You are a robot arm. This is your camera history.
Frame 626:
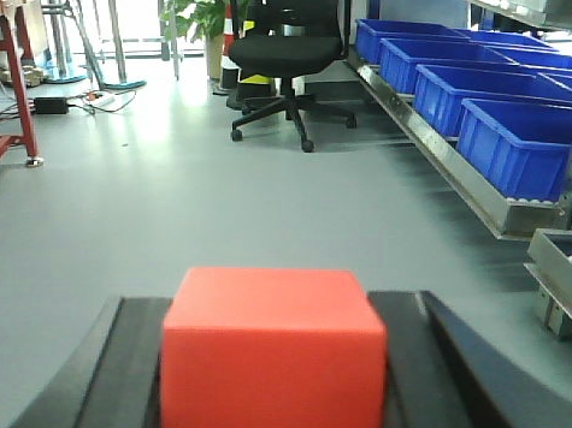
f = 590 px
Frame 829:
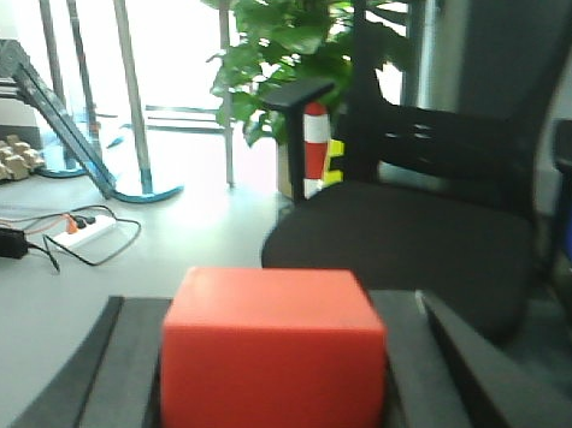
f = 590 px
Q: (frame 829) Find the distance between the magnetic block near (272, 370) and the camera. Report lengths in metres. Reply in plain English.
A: 0.08 m or so.
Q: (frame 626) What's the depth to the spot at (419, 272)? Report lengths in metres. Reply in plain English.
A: Depth: 1.86 m.
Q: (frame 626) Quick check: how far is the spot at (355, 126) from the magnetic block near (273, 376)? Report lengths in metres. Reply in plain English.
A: The distance is about 2.89 m.
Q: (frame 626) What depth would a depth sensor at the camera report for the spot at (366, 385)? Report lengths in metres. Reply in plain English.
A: Estimated at 0.09 m.
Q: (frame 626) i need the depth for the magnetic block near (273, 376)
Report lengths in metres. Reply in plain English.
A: It's 0.09 m away.
